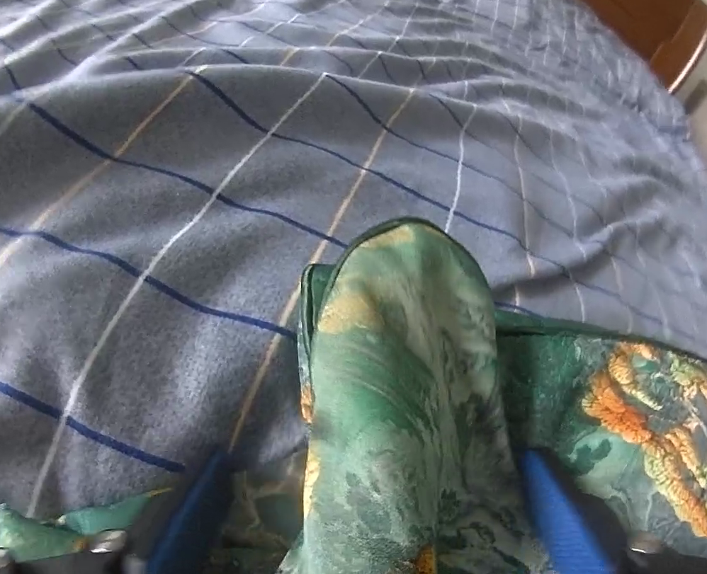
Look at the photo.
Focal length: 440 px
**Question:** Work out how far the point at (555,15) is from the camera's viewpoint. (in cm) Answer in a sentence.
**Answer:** From where the picture was taken, the point at (555,15) is about 92.5 centimeters away.

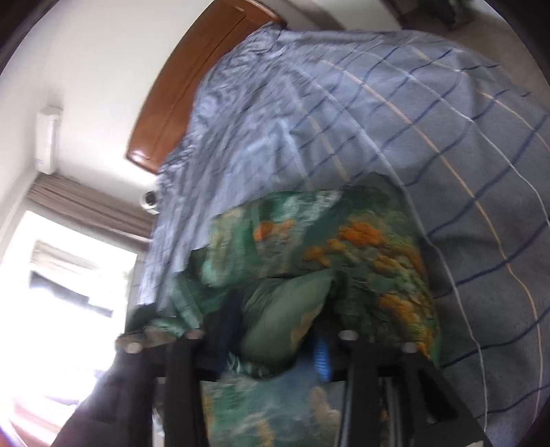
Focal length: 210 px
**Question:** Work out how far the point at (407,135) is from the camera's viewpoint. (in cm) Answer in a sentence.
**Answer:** From where the picture was taken, the point at (407,135) is about 14.0 centimeters away.

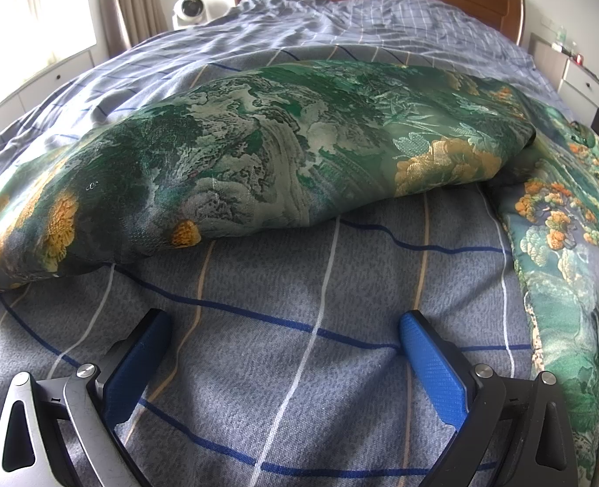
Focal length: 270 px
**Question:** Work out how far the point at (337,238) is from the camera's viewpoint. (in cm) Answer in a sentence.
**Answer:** From where the picture was taken, the point at (337,238) is about 11.0 centimeters away.

